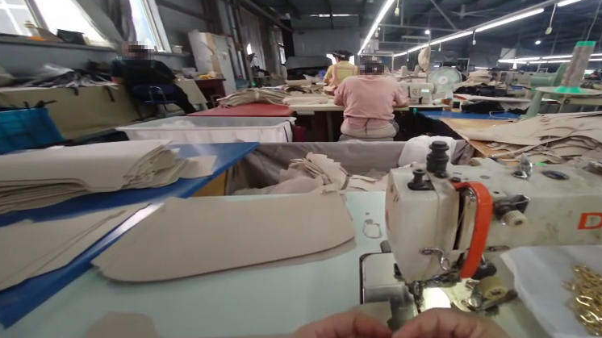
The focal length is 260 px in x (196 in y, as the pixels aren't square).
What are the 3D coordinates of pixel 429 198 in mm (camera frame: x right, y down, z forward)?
(92, 32, 179)

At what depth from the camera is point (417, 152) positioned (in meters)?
0.973

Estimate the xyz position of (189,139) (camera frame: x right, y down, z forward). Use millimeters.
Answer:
(-483, -193, 1463)

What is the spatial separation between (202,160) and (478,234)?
771mm

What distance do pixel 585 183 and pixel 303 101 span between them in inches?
76.71

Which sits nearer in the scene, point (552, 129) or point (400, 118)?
point (552, 129)

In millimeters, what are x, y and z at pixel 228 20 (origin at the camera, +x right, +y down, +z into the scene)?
(-1501, -4247, 6059)

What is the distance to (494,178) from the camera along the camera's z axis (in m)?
0.182

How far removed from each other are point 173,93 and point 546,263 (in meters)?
4.015

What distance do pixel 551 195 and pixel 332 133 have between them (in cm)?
208.7

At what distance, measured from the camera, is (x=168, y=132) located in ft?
4.944

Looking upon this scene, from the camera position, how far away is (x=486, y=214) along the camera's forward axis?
0.447 feet

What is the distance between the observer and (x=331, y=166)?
2.397 feet

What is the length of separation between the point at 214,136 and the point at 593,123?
5.156 feet

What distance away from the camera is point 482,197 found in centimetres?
13.6

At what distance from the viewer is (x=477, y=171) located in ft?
0.660

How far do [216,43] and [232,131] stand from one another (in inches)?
225.07

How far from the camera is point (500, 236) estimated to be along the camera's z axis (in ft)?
0.577

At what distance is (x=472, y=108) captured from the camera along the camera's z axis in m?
1.639
